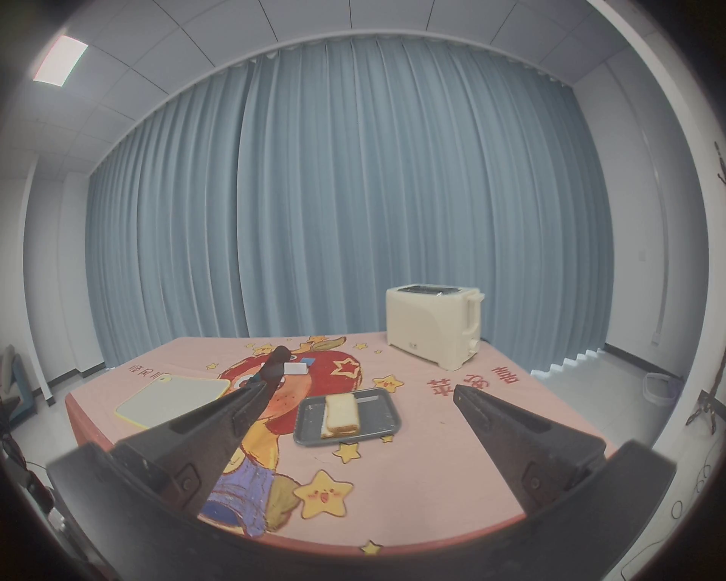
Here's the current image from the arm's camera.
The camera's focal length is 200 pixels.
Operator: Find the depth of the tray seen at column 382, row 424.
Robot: 25.7cm
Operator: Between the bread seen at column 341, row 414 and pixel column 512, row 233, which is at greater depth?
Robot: pixel column 512, row 233
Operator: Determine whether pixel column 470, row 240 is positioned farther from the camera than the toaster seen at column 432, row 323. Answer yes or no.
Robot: yes
